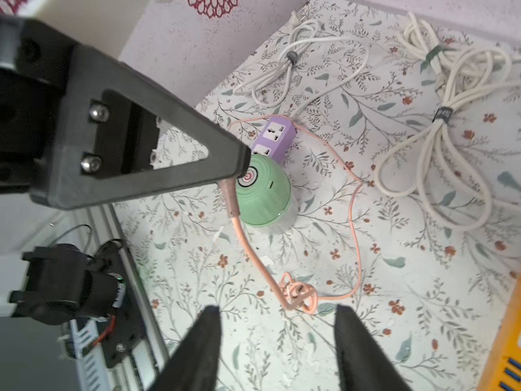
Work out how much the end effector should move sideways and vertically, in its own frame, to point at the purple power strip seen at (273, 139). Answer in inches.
0.5in left and 2.7in down
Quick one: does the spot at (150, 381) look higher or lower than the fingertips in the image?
lower
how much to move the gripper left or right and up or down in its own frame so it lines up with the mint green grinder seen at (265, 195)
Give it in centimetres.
1.8cm left and 8.1cm down
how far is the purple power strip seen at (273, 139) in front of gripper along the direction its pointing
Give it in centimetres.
38.0cm
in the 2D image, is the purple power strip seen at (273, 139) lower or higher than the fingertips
higher
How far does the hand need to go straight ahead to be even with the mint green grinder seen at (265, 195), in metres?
0.219m
